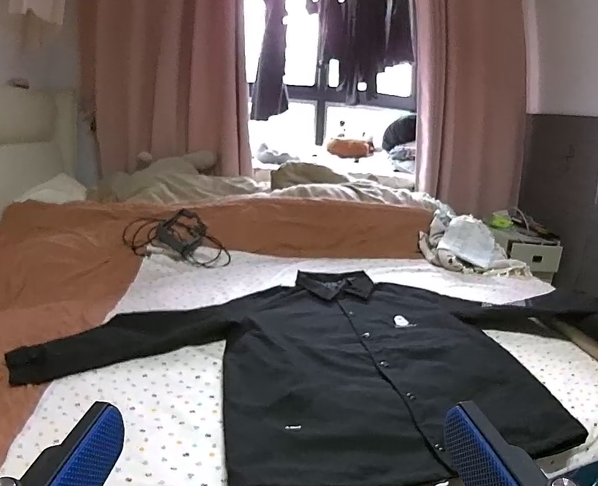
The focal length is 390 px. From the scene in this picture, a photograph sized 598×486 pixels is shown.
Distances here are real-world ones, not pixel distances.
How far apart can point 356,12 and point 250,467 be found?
2.536 m

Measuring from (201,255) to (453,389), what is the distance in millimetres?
787

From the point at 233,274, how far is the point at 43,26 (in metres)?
1.537

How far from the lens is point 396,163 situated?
2.425 meters

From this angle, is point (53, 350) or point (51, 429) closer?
point (51, 429)

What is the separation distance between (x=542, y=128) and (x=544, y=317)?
5.786 ft

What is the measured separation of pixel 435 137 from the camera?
1946 mm

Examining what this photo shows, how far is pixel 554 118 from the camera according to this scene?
73.48 inches

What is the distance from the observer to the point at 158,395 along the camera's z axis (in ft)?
1.601

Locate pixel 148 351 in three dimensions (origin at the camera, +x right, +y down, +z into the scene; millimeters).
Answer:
(-251, 177, 592)

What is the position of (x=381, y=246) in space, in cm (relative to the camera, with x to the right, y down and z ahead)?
(27.5, 0.9, 128.0)

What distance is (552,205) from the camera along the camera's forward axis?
1917mm

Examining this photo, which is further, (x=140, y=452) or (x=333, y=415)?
(x=333, y=415)

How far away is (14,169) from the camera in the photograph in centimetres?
121.3

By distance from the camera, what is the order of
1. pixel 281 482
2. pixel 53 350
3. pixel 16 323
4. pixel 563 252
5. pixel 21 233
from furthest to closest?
pixel 563 252
pixel 21 233
pixel 16 323
pixel 53 350
pixel 281 482

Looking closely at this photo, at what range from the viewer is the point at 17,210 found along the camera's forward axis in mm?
1075

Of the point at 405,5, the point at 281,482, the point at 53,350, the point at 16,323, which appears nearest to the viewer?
the point at 281,482

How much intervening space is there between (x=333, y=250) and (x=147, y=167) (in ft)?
3.613

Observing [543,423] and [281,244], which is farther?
[281,244]

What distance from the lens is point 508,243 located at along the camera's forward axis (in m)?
1.777

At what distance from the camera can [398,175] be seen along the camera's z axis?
2202 millimetres

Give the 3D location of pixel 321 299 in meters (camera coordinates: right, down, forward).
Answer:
(0.050, 0.126, 0.853)

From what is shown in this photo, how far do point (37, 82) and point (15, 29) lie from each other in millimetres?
331
